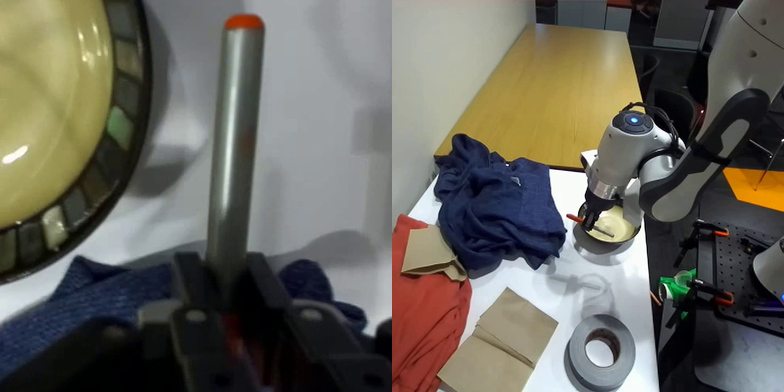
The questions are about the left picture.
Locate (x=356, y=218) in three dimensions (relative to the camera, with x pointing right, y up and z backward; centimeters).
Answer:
(8.3, -1.2, -32.0)

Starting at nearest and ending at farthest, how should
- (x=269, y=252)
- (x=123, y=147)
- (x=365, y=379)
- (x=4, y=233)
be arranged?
1. (x=365, y=379)
2. (x=123, y=147)
3. (x=4, y=233)
4. (x=269, y=252)

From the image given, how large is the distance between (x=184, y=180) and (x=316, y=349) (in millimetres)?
193

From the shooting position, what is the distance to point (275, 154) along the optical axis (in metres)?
0.30

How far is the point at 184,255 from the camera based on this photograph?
0.16 metres

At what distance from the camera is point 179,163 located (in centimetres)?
29.8

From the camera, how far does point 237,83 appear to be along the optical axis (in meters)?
0.14

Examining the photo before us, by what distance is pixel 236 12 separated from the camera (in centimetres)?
26.6

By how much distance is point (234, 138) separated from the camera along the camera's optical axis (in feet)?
0.49

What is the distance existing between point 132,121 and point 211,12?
0.208 ft

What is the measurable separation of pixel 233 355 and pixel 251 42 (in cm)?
7.4

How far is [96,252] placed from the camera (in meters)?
0.32

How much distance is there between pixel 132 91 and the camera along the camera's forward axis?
0.24 m

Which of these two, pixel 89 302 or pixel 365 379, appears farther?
pixel 89 302

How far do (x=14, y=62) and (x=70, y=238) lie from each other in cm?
8.5

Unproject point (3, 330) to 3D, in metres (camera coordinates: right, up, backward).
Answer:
(-0.111, -0.078, -0.318)

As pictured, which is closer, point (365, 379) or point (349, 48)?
point (365, 379)

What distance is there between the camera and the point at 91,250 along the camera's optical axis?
12.56 inches

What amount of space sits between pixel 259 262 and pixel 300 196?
0.505 ft

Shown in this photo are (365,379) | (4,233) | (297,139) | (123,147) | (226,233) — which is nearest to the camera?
(365,379)

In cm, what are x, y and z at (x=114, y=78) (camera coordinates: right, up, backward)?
(-3.6, 5.1, -25.2)

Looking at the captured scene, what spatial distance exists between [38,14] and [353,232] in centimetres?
19.6

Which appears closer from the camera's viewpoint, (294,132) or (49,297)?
(294,132)
